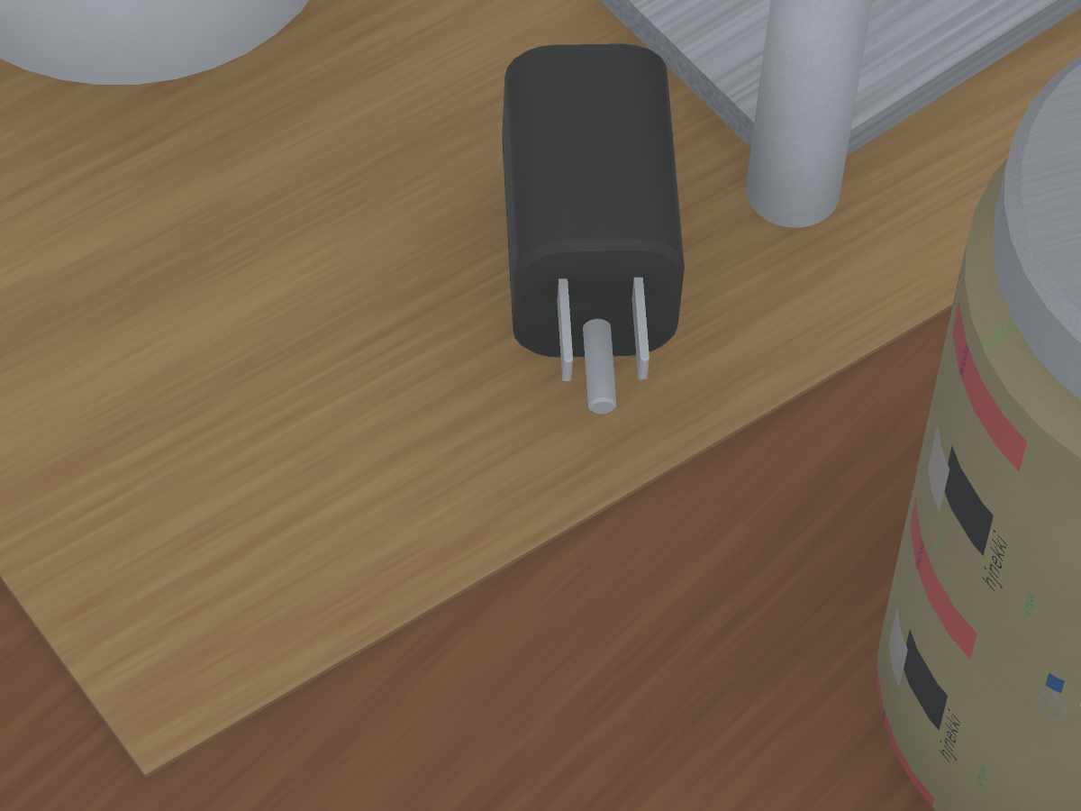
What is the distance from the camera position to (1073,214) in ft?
1.656

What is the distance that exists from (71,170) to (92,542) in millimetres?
79

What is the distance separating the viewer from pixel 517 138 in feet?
2.112

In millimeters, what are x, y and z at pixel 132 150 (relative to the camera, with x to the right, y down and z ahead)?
(-73, -46, 677)

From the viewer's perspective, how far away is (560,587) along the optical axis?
0.630 meters

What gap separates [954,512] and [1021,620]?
0.72 inches

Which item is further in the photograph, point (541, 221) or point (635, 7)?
point (635, 7)

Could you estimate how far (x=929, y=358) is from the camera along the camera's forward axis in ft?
2.162

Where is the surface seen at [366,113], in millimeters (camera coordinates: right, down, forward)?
(-32, -53, 683)

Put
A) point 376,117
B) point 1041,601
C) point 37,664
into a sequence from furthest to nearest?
point 376,117 → point 37,664 → point 1041,601

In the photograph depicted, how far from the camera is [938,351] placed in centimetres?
66.0

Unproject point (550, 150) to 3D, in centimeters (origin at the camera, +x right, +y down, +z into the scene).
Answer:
(0.2, -4.3, 63.8)

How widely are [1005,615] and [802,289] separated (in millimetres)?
130

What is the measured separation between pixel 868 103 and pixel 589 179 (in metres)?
0.070

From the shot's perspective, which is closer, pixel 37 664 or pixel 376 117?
pixel 37 664

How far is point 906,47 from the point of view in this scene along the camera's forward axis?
687mm

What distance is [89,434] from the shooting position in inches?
25.29

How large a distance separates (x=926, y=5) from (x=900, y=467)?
96mm

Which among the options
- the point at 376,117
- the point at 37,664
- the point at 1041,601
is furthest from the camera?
the point at 376,117

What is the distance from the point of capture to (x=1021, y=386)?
51.2 centimetres

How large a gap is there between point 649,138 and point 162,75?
0.099 metres

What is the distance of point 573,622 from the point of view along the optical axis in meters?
0.626
